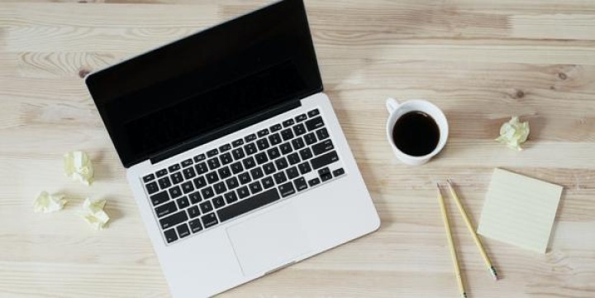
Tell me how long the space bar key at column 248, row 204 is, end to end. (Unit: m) around 0.092 m
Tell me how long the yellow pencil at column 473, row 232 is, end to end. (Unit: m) around 0.160 m
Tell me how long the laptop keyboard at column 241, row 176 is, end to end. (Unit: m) around 0.277 m
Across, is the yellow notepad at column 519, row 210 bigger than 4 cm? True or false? true
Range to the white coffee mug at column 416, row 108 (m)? Somewhere near 1.525 m.
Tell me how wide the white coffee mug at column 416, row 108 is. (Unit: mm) 89 mm, roughly.
